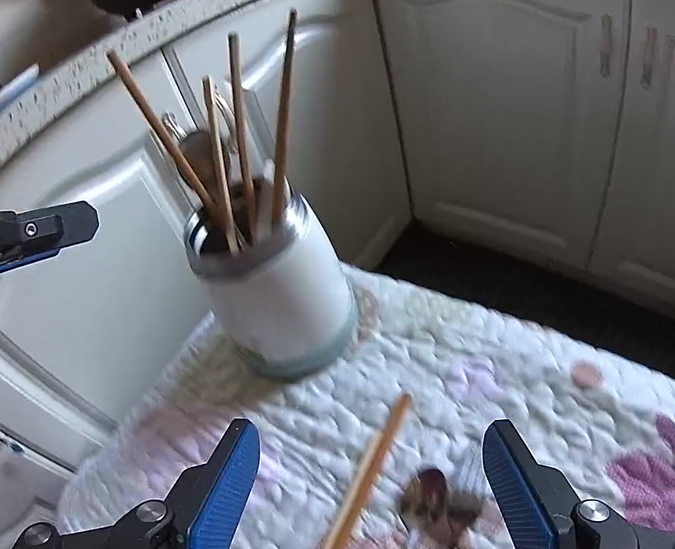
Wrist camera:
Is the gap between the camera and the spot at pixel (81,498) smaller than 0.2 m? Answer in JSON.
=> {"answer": false}
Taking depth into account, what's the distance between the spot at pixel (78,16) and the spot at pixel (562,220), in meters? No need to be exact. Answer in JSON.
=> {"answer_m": 1.11}
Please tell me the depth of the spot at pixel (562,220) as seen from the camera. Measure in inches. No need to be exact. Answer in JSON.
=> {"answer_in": 32}
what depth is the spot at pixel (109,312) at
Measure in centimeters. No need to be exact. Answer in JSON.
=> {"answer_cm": 47}
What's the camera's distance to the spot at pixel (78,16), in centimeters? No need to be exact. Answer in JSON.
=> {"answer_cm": 63}
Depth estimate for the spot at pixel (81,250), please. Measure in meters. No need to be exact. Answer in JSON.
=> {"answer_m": 0.42}
